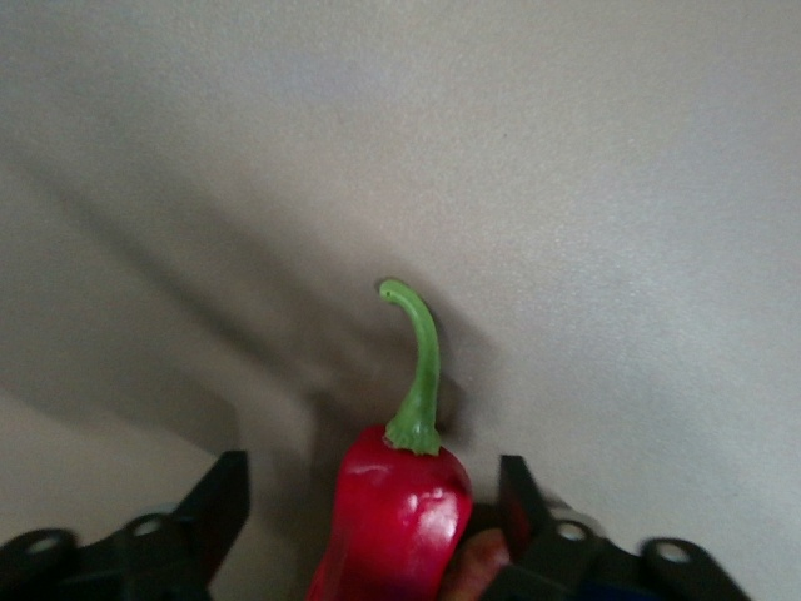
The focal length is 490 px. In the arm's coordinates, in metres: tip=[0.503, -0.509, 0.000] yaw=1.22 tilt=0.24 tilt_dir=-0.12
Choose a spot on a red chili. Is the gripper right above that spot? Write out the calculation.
Red chili: pixel (394, 513)
Spot straight below the gripper: (374, 489)
Error right in the image ≈ 0.007 m
Error up in the image ≈ 0.014 m, ignoring height (the point only appears below the landing spot because of the viewpoint)
Image right, in the arm's axes = (cos(yaw), sin(yaw)) = (cos(1.22), sin(1.22)) = (0.344, 0.939)
Image up, in the arm's axes = (-sin(yaw), cos(yaw)) = (-0.939, 0.344)
Move = error right · image right + error up · image up = 0.007 · (0.344, 0.939) + 0.014 · (-0.939, 0.344) = (-0.011, 0.011) m
Goal = tip + move = (0.503, -0.509) + (-0.011, 0.011) = (0.492, -0.498) m
Distance to move = √((-0.011)² + 0.011²) = 0.016 m
Lined up (within 0.02 m)? 0.016 < 0.02, so yes
